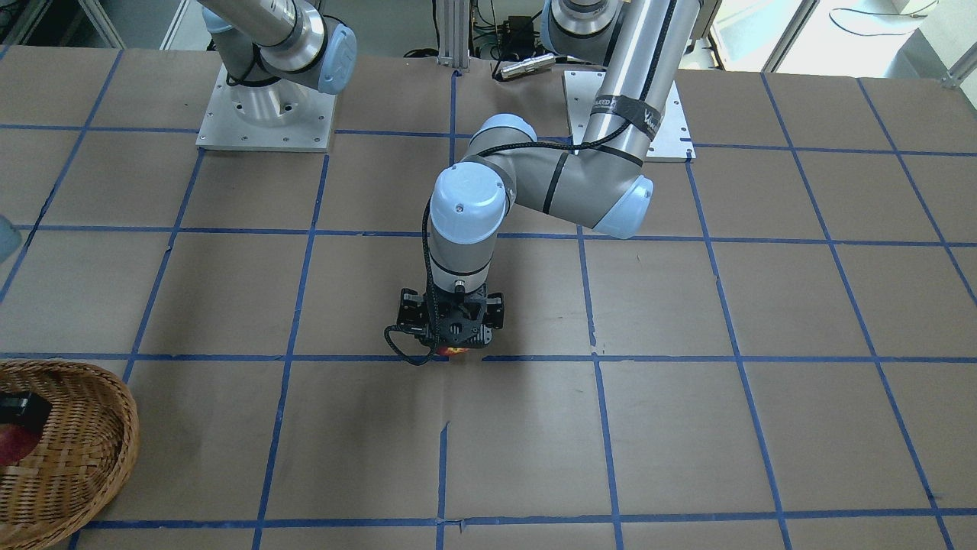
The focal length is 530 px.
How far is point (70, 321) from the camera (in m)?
0.851
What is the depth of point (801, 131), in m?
1.149
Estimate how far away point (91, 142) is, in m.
1.039
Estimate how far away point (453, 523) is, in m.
0.732
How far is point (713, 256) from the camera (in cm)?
97.7
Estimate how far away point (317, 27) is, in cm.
84.5
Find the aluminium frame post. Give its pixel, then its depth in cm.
(453, 15), 109.0 cm
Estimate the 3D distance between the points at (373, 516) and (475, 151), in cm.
51.0
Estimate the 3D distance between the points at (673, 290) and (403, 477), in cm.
54.7
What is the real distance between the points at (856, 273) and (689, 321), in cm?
34.7
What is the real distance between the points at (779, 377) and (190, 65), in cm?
131.8
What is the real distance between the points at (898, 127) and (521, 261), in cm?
91.1
